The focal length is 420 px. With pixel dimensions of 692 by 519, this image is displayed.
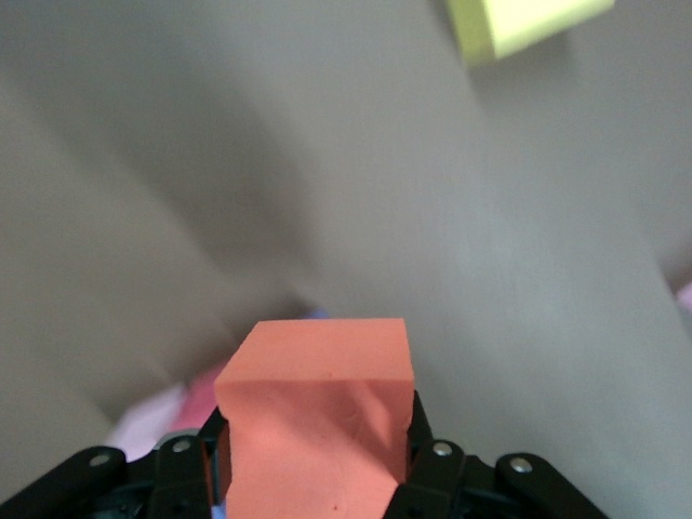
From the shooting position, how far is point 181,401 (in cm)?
32.7

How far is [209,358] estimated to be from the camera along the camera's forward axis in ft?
1.09

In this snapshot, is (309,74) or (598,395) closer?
(309,74)

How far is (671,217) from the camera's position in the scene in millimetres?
298

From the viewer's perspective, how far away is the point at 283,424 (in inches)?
5.13

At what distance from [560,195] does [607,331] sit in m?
0.12

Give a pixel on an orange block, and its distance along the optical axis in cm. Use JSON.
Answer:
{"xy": [319, 417], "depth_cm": 12.9}

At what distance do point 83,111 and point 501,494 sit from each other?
309 millimetres

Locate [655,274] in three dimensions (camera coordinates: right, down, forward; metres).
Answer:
(0.231, 0.007, 0.313)

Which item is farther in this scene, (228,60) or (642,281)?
(642,281)

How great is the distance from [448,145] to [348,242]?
0.10 meters

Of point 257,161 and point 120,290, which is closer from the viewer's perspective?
point 257,161

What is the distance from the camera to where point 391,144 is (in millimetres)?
278

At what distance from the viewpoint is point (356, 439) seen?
13.1 cm

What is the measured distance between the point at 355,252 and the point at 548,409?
0.22 meters

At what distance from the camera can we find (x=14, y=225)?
0.29 metres

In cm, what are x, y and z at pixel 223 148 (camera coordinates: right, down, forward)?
(-8.4, -7.7, 27.7)

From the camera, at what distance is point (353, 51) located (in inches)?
10.17
